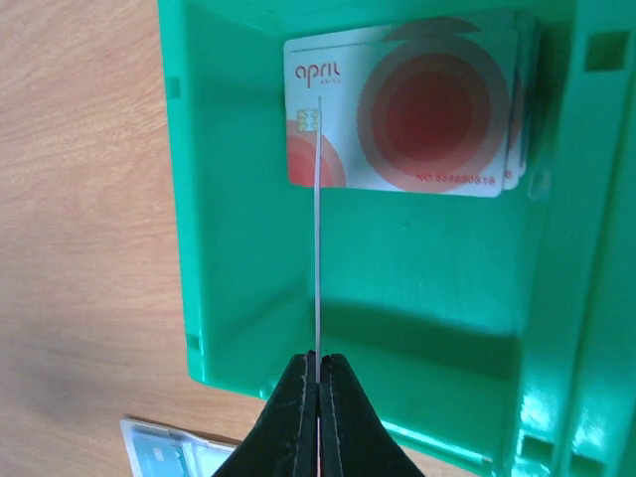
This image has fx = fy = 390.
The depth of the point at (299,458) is 6 centimeters.
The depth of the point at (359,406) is 7 centimeters.
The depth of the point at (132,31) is 23 centimeters.
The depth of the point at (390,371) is 18 centimeters.
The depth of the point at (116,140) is 26 centimeters.
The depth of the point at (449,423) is 15 centimeters.
